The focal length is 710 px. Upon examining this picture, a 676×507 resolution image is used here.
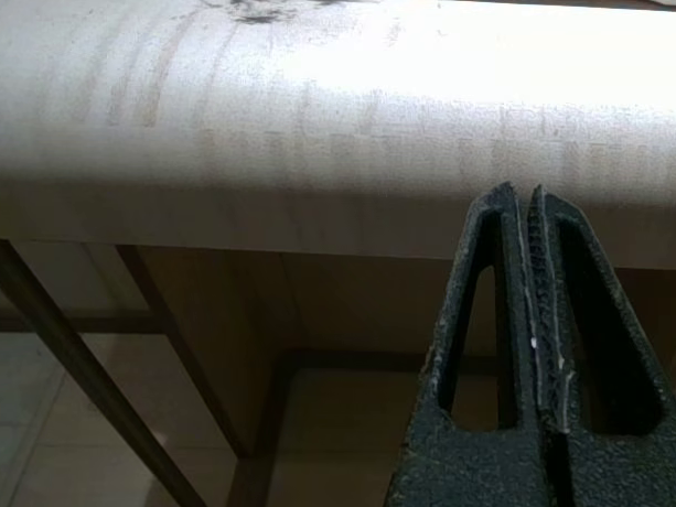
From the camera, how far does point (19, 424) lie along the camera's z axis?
1.023m

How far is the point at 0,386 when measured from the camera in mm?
1070

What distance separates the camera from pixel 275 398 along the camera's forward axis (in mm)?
992

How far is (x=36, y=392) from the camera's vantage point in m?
1.052

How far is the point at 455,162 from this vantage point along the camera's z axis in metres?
0.233

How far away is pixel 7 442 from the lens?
100.8 centimetres

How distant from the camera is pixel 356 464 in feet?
2.985
